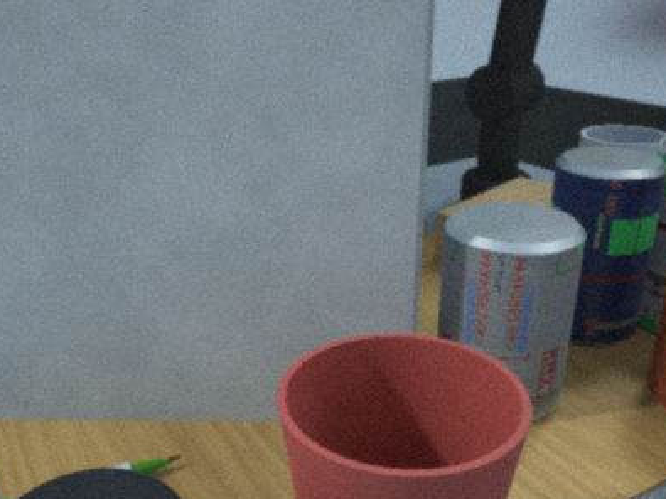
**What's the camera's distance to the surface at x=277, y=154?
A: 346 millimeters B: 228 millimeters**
A

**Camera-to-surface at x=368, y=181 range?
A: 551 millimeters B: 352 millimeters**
B

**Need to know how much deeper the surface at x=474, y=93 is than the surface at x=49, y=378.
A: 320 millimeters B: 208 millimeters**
A

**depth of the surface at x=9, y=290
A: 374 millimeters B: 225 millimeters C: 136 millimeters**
A

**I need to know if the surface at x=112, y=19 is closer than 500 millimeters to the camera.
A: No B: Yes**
B

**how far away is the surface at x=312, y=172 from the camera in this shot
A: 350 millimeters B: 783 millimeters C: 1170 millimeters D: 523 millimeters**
A

